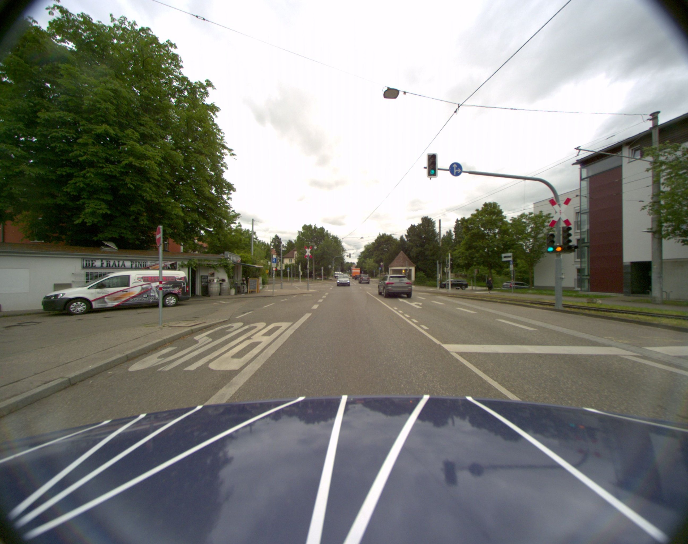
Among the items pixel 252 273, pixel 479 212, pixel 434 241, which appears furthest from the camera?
pixel 434 241

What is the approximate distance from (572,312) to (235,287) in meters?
19.8

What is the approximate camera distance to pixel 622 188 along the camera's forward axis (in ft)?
56.6

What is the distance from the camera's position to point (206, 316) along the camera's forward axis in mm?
10028

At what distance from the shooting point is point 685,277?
565 inches

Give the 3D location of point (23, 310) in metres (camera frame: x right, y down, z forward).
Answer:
(-13.52, 1.52, 10.16)

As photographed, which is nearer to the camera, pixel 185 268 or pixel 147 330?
pixel 147 330

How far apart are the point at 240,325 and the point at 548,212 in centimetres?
3132

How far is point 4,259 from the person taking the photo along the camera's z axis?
9.78 metres

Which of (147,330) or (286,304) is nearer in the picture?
(147,330)

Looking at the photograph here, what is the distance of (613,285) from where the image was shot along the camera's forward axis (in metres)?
17.9

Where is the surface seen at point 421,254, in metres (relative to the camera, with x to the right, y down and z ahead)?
(14.02, -3.74, 44.36)

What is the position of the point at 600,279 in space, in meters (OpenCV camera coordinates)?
(19.75, 0.34, 18.73)

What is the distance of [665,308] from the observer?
41.9ft

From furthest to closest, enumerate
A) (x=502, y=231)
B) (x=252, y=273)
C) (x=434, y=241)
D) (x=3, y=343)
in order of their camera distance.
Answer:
(x=434, y=241) → (x=502, y=231) → (x=252, y=273) → (x=3, y=343)

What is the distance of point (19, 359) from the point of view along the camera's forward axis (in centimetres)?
498

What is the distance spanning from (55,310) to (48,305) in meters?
0.29

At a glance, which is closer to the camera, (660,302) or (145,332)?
(145,332)

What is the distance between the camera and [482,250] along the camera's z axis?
96.3 ft

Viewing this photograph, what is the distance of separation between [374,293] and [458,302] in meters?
7.72

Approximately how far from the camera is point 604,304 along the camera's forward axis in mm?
14728

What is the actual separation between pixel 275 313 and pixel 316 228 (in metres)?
49.6

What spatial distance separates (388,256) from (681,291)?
36.4 metres
